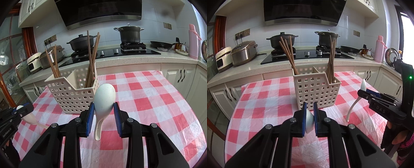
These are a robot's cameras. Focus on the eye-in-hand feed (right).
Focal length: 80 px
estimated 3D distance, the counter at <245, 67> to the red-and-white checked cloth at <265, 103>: 396 mm
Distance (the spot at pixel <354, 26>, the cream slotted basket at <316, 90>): 1445 mm
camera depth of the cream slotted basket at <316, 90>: 234 mm
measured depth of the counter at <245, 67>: 450 mm
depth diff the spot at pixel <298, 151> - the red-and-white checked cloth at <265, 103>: -146 mm
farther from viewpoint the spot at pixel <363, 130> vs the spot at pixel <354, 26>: The spot at pixel <354, 26>
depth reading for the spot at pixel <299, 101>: 241 mm
